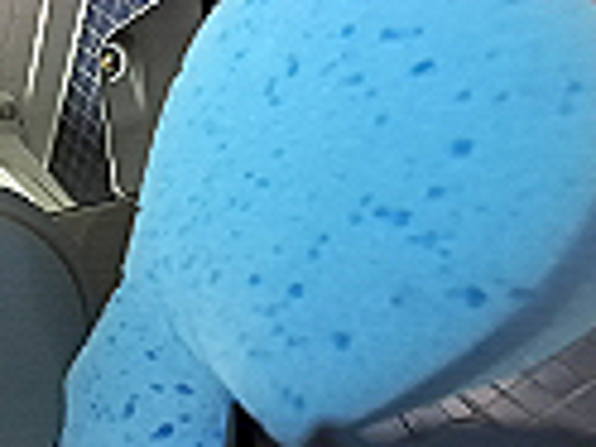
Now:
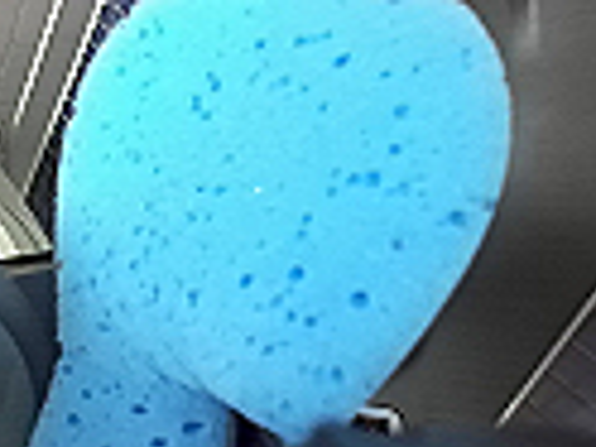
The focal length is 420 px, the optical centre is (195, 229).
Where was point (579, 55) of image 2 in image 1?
out of view
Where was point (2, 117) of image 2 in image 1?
[15, 92]
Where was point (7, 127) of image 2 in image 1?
[21, 101]
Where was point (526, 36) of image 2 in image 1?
out of view
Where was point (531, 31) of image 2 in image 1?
out of view
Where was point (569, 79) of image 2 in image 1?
out of view
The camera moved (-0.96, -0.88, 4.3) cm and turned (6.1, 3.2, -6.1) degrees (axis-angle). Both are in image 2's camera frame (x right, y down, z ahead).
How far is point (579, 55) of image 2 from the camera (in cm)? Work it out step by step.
Match in image 1: out of view, so can't triangulate
Estimated depth ≈ 32.0 cm
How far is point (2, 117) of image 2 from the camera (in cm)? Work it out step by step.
Match in image 1: (15, 92)
Lens distortion: small
With the camera's turn undone = (15, 92) rotated by (-6.1, -3.2, 6.1) degrees = (6, 118)
Parallax in x = 6 − 2 = 4 px, too small to triangulate
Estimated depth ≈ 102.0 cm
